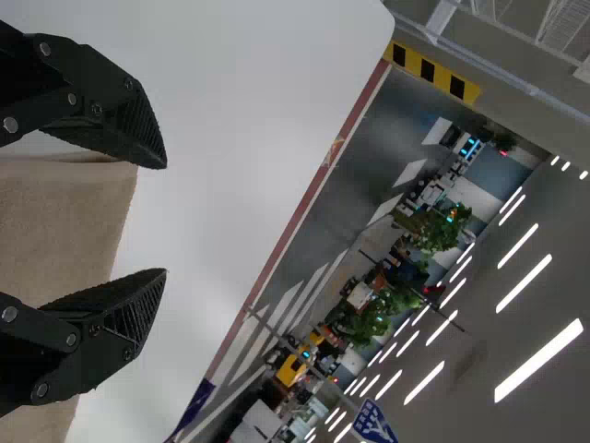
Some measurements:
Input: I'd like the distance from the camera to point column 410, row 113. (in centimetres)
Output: 447.0 centimetres.
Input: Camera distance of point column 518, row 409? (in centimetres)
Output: 352.1 centimetres.
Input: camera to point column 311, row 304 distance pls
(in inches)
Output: 296.4 inches.
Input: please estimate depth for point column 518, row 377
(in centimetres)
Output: 384.8 centimetres.
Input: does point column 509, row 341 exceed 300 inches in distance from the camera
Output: No.
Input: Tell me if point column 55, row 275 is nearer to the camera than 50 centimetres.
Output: Yes.
